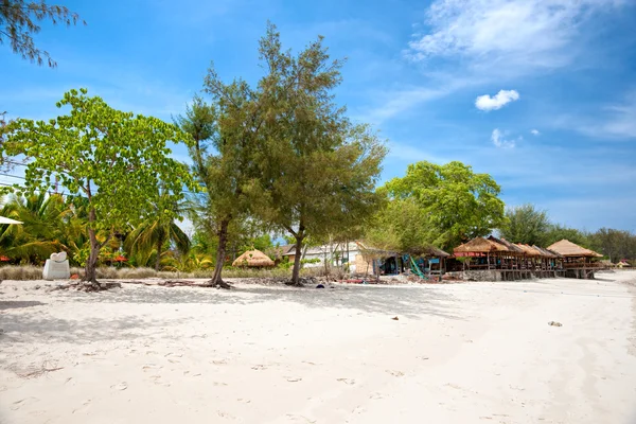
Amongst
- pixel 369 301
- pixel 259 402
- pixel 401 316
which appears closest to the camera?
pixel 259 402

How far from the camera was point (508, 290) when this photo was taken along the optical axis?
19594mm

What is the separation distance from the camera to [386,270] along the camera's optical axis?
38625mm

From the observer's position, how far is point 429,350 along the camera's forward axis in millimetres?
6273

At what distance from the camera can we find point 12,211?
20.7 metres

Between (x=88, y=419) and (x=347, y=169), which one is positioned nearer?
(x=88, y=419)

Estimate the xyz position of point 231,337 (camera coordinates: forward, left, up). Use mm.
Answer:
(6324, 1423, -2069)

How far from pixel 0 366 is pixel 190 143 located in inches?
420

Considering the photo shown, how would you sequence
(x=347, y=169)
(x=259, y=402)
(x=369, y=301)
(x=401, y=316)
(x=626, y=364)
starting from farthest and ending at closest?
(x=347, y=169) → (x=369, y=301) → (x=401, y=316) → (x=626, y=364) → (x=259, y=402)

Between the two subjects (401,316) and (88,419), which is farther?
(401,316)

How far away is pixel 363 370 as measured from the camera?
4977 millimetres

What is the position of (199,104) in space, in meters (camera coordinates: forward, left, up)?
(15.95, 4.91, 4.47)

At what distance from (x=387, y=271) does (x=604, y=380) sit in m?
33.8

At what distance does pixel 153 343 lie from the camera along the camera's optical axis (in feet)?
18.1

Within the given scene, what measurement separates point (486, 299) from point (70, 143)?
15510 mm

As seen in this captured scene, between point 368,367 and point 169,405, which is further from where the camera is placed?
point 368,367

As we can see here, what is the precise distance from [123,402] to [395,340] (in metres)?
4.62

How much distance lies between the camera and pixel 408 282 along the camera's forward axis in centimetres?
2434

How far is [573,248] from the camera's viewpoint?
4281cm

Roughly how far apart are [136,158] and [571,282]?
114ft

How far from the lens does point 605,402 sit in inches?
169

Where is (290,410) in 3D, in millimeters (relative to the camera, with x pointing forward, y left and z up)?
(3592, 253, -1860)

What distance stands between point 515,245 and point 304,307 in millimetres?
31559
